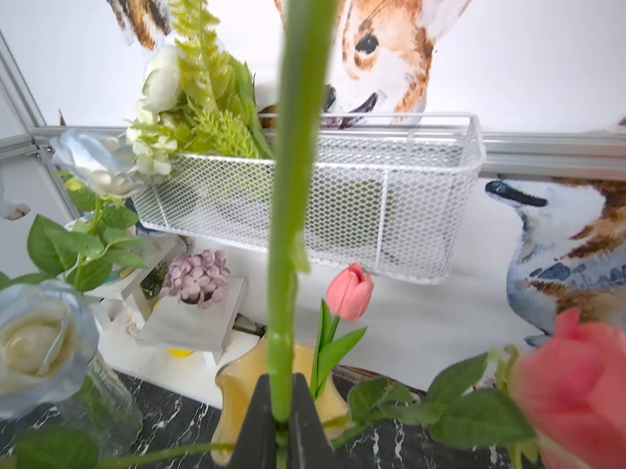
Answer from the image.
Depth ordering question: pixel x=493, y=250 in front of pixel x=135, y=124 relative to the camera? Yes or no?

no

Find how much deeper pixel x=545, y=225 is than pixel x=588, y=62 in this image. Answer in centimeters.

~6.9 cm

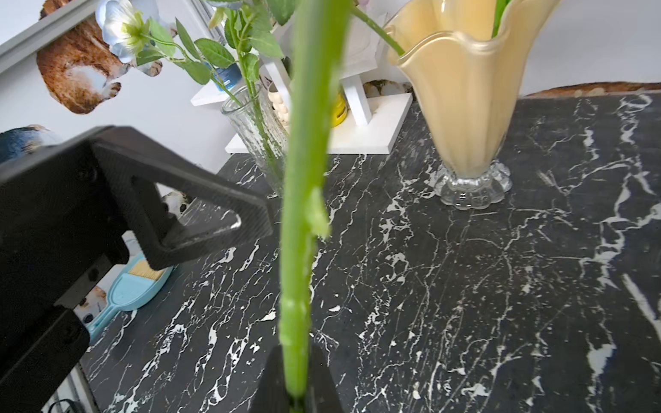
Depth ordering question: pixel x=564, y=406 in front of pixel x=590, y=73 relative to the camera? Yes or no?

yes

Find how much deeper pixel x=62, y=54 is than pixel x=274, y=313 in this image. Answer in centimeters.

~8.7 cm

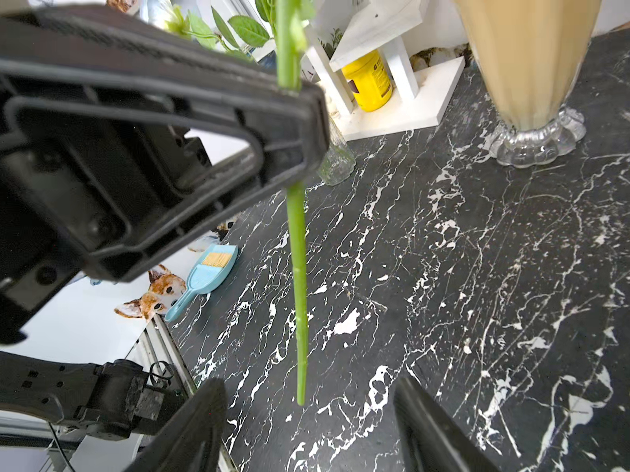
Depth ordering question: pixel x=589, y=430 in front of pixel x=142, y=331 relative to the camera? Yes or no?

yes

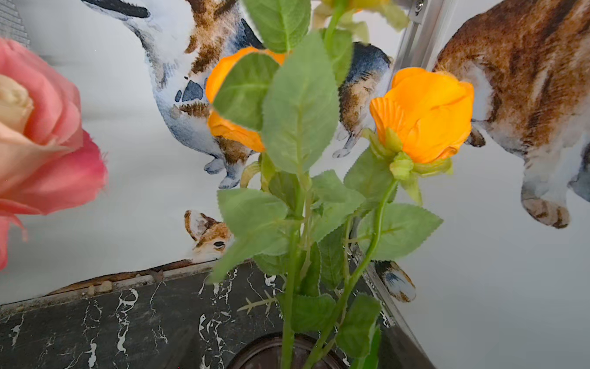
Depth ordering question: pixel x=388, y=185 in front of pixel x=454, y=8 relative to the camera? Yes or no?

yes

